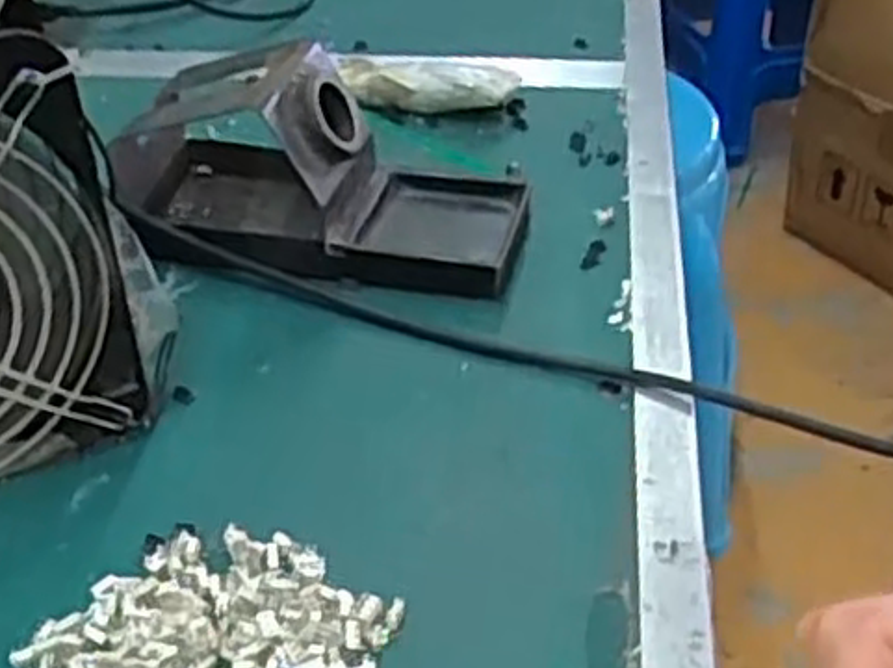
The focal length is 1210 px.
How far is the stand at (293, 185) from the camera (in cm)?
49.2
